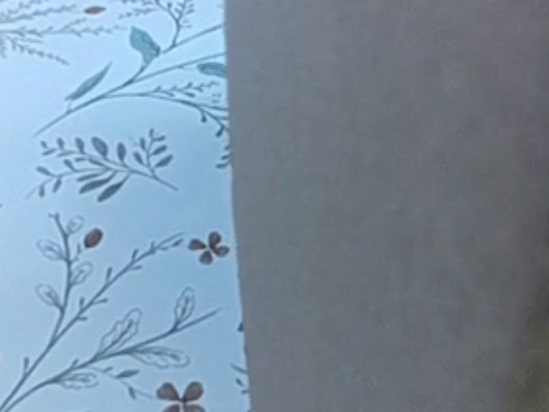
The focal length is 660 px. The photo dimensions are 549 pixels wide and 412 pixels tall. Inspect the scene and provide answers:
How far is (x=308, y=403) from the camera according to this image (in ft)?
0.256

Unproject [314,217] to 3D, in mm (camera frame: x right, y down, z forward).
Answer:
(4, 1, 70)

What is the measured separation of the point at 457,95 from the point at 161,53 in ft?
0.828

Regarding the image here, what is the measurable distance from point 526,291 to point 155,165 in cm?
20.6

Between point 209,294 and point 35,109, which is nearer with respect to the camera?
point 209,294

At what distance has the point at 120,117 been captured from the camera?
25.2cm

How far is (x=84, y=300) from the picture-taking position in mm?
195

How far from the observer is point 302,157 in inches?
2.81

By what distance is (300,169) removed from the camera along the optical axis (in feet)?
0.238

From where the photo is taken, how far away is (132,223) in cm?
21.7

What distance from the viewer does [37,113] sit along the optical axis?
0.250 metres

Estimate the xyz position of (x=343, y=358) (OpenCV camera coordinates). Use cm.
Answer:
(0.7, 1.6, 6.7)

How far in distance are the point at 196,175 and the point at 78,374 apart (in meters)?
0.085

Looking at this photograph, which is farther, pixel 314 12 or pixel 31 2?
pixel 31 2

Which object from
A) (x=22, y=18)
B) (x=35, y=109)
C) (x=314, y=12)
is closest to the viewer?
(x=314, y=12)

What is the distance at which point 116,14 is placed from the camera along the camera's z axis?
0.984ft

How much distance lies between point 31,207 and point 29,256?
0.068 ft

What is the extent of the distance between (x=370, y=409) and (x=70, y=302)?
0.495 feet

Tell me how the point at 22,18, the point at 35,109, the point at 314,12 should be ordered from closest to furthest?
the point at 314,12
the point at 35,109
the point at 22,18

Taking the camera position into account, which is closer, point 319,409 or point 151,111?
point 319,409

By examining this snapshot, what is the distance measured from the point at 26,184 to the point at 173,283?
69 mm

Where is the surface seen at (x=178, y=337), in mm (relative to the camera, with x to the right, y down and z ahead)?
(-28, 38, 190)

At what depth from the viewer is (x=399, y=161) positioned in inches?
2.06
